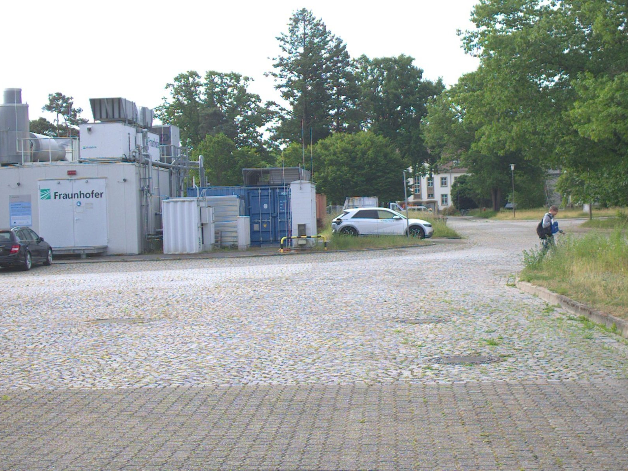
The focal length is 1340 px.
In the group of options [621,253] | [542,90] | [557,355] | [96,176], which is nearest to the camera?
[557,355]

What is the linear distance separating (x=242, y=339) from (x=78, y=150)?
117 feet

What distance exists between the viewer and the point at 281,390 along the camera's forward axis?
36.3ft

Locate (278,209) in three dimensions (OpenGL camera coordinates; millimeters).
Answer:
(-1509, 1079, -56485)

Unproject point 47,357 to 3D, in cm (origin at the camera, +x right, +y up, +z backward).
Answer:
(-290, -132, -1460)

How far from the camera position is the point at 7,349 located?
15.5m

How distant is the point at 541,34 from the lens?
2768 inches

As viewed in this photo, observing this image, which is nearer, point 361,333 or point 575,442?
point 575,442

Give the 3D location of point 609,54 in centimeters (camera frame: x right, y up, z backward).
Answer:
(1485, 904, -6767)

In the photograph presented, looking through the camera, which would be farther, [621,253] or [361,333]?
[621,253]

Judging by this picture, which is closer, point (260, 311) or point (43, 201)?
point (260, 311)

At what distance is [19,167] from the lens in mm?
51080

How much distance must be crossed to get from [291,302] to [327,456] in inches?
605

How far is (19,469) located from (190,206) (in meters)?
42.8

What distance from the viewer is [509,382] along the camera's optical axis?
1136 cm

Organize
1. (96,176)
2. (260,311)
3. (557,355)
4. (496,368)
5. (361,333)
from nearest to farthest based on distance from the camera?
(496,368) < (557,355) < (361,333) < (260,311) < (96,176)

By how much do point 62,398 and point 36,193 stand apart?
135ft

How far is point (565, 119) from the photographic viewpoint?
69.8m

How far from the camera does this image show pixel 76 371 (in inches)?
512

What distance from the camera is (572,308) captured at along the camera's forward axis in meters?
20.4

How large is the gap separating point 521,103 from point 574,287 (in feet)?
166

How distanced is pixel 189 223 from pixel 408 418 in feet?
136

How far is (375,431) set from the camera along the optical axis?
9.21 metres
